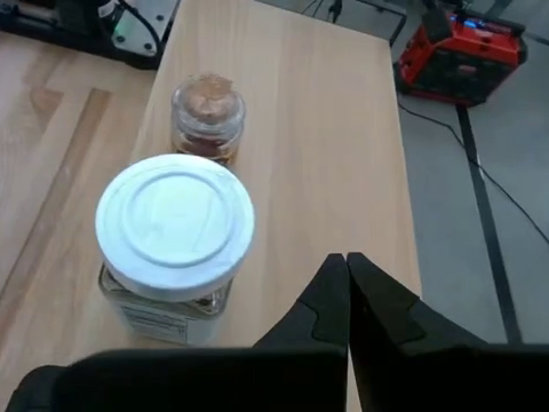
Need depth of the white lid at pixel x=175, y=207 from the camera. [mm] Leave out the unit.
113
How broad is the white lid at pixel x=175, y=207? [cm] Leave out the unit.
4.5
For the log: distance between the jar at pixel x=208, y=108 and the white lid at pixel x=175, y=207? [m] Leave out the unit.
0.097
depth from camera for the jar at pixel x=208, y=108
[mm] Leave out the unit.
195
